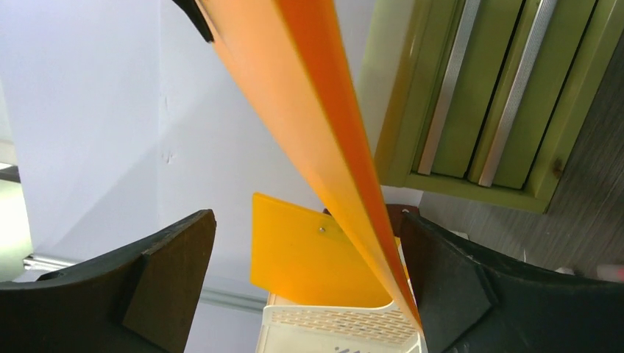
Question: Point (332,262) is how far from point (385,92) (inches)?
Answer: 12.1 in.

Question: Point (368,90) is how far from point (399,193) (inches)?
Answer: 15.2 in.

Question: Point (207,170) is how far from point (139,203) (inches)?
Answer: 8.1 in.

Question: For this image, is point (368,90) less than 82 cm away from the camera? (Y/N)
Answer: Y.

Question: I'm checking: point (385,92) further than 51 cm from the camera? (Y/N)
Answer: N.

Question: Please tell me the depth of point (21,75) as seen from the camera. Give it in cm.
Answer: 67.7 cm.

